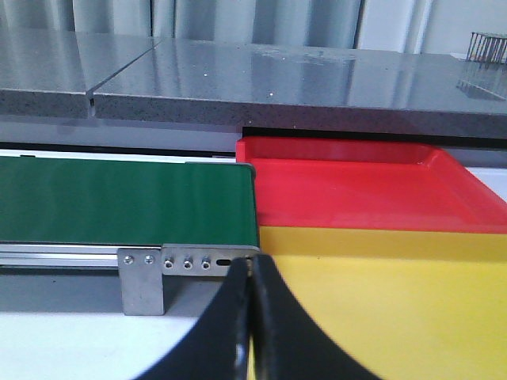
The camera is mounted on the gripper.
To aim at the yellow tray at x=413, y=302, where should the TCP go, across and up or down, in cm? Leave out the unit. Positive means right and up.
14.3, -15.9
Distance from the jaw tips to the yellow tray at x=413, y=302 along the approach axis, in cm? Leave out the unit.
19.9
